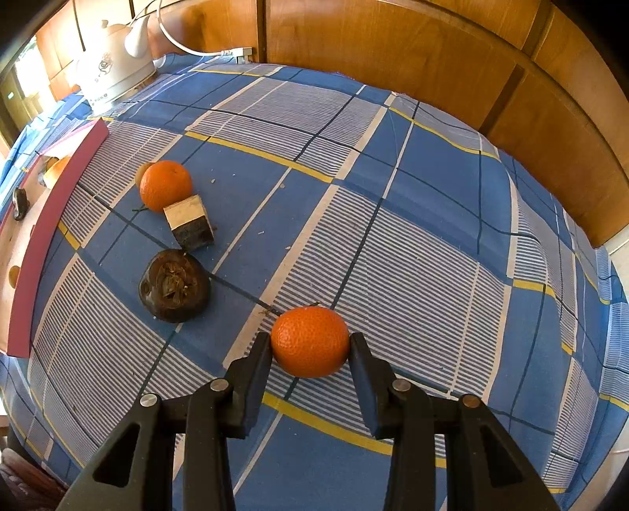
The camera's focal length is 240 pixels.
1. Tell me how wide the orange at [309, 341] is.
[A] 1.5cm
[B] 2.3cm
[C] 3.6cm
C
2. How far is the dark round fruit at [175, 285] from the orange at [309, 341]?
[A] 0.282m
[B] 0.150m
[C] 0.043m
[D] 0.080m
D
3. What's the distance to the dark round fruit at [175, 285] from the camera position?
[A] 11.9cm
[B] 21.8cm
A
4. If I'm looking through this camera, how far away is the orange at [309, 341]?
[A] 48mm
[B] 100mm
B
